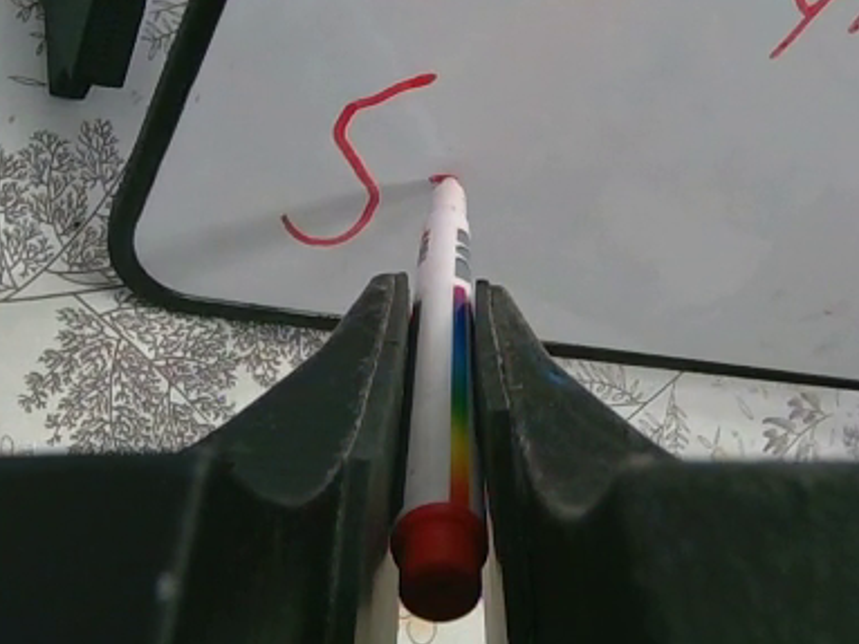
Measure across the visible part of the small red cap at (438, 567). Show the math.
Actual size ≈ 1.1 cm
Edges: (438, 503), (438, 620)
Size in the image = 620 − 503 = 117 px
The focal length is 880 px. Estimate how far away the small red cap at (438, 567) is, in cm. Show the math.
Distance from the camera = focal length × actual size ÷ size in the image = 880 × 1.1 ÷ 117 = 8.3 cm
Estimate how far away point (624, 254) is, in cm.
25.2
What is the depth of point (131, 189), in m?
0.185
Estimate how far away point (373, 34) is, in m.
0.177
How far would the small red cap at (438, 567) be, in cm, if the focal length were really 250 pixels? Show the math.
Distance from the camera = focal length × actual size ÷ size in the image = 250 × 1.1 ÷ 117 = 2.4 cm
